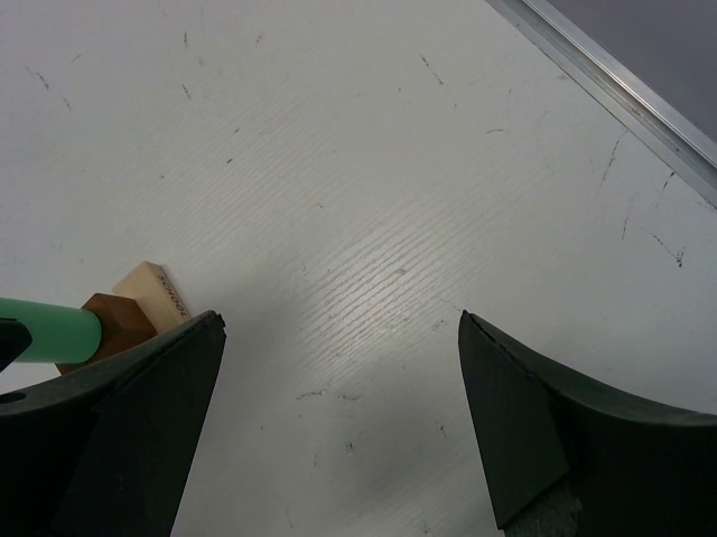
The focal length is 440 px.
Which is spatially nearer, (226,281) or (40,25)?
(226,281)

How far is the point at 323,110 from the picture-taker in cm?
28.0

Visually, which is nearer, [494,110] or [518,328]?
[518,328]

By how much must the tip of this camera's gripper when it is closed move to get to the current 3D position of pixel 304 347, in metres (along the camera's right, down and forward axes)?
(-0.025, 0.025, 0.106)

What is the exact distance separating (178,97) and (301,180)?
0.12 meters

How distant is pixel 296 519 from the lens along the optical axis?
239 millimetres

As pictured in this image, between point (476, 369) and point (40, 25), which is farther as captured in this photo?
point (40, 25)

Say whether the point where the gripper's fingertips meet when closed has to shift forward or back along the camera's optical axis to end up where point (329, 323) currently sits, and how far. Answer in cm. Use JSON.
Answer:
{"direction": "forward", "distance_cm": 10.5}

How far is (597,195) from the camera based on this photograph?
232 millimetres

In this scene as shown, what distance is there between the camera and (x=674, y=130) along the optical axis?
23.3cm

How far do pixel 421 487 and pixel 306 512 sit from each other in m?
0.07

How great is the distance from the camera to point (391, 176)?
10.29 inches

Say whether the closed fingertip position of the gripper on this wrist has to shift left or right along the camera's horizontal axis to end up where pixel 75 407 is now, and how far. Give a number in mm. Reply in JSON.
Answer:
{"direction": "left", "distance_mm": 41}

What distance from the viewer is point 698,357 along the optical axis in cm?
20.9

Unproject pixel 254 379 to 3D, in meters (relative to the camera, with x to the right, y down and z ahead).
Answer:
(-0.061, 0.062, 0.259)

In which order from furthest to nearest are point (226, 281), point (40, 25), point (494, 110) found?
1. point (40, 25)
2. point (226, 281)
3. point (494, 110)

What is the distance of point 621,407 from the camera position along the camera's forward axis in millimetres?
73

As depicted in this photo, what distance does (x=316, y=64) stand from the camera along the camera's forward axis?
28.7 cm

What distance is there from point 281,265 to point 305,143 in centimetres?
8.0

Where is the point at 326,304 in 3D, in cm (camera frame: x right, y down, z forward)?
(-1.9, 1.7, 25.7)

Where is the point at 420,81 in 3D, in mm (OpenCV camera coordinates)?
(38, -119, 268)

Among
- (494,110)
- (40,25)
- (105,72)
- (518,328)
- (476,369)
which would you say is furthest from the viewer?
(40,25)

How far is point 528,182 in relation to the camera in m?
0.24

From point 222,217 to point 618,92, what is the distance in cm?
24.5

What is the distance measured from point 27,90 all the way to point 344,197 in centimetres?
28.3

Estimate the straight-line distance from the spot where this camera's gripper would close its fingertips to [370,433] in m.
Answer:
0.11

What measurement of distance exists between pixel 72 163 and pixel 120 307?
0.14m
